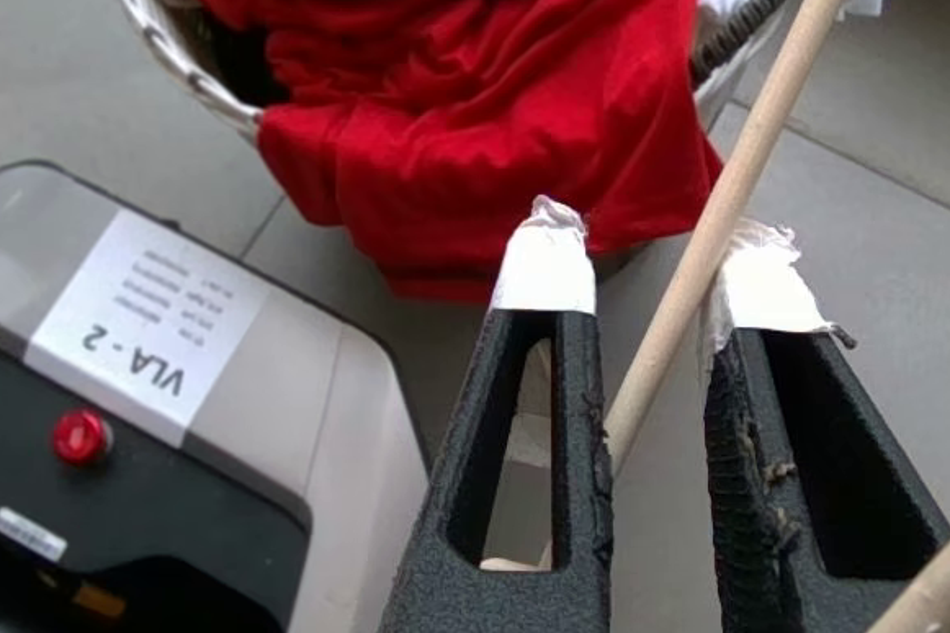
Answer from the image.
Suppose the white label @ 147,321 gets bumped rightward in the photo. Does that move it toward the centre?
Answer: Yes.
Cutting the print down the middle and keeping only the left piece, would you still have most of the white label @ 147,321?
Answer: Yes.
